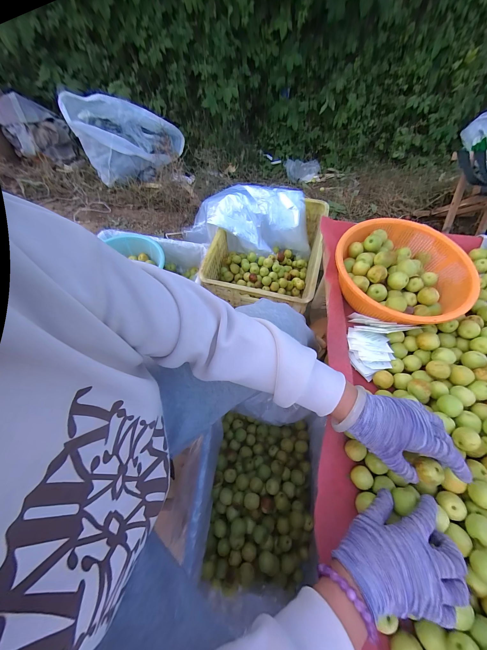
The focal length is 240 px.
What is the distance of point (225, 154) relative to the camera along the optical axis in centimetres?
149.3

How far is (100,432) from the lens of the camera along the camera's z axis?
0.728 feet

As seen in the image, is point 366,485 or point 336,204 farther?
point 336,204

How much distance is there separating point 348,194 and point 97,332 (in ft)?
5.085

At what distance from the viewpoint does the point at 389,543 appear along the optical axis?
27.7 cm

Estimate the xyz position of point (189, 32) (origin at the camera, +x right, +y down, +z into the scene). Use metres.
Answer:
(-0.229, -1.248, 1.023)

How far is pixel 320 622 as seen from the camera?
0.750 ft

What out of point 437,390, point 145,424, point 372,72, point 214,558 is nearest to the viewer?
point 145,424

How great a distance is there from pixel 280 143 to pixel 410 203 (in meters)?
0.947

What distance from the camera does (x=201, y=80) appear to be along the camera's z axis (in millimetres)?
1199

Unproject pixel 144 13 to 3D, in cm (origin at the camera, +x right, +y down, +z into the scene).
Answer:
(-43.5, -136.3, 105.1)

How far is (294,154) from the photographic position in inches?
64.31

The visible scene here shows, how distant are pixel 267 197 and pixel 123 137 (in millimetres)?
879

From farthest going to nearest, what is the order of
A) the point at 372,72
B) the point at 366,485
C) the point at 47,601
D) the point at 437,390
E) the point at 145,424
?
the point at 372,72, the point at 437,390, the point at 366,485, the point at 145,424, the point at 47,601

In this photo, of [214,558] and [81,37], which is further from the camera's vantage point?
[81,37]

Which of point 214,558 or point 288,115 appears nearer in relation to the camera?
point 214,558

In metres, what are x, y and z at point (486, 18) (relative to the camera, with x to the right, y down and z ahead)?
(1.281, -1.617, 1.265)

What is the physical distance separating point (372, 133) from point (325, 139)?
29.6cm

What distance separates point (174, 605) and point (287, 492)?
0.318 metres

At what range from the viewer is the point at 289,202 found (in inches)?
34.73

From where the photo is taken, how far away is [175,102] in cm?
127.4

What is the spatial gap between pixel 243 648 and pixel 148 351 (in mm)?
292

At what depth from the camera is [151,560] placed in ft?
1.145
